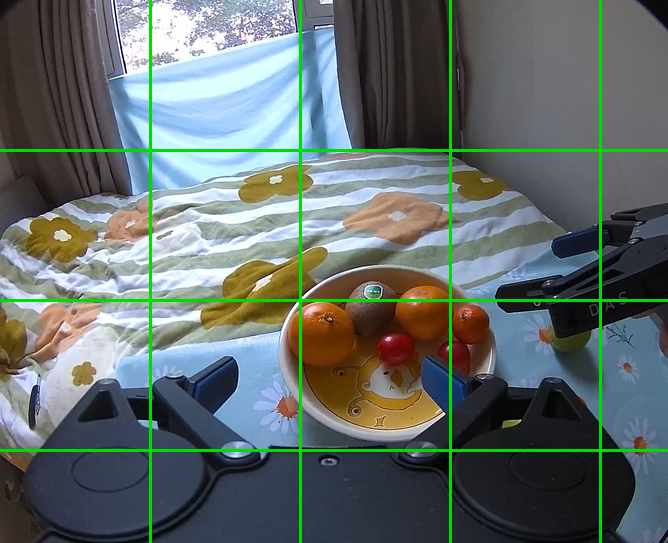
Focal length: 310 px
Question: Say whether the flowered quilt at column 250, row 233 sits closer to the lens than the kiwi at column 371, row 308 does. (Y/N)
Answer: N

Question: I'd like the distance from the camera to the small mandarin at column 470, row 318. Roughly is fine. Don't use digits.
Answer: Two hundred fifty-seven millimetres

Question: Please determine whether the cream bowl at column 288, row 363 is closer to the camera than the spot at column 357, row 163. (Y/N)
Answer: Y

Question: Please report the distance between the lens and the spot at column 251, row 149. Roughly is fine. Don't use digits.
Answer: One thousand three hundred seventy-six millimetres

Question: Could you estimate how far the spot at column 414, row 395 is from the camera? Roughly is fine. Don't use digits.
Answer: Two hundred fifty-eight millimetres

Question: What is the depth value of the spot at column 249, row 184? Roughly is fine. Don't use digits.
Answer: One thousand fifty millimetres

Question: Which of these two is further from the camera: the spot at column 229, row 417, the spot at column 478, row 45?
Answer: The spot at column 478, row 45

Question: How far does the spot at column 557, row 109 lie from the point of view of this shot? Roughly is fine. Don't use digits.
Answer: Six hundred seventy-seven millimetres

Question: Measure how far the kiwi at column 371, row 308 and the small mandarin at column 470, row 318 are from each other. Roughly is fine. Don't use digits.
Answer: Ninety-five millimetres

